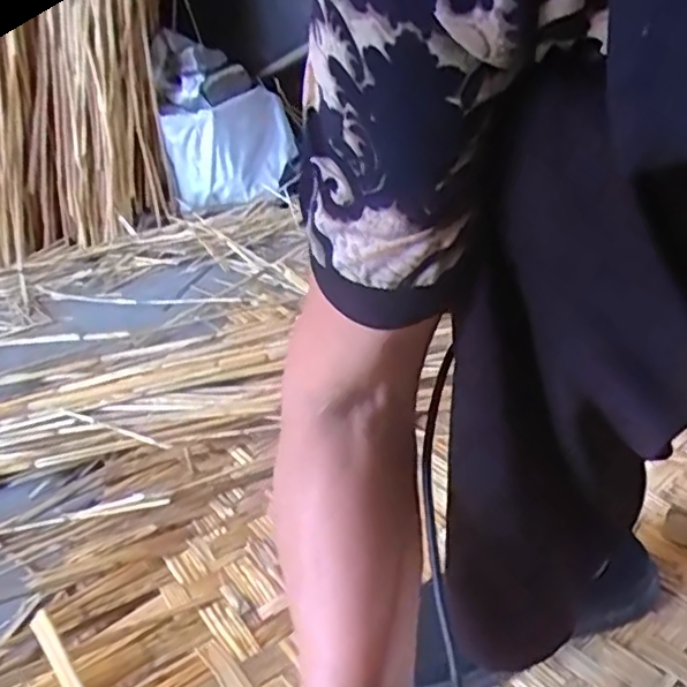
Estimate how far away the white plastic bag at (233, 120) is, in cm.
144.7
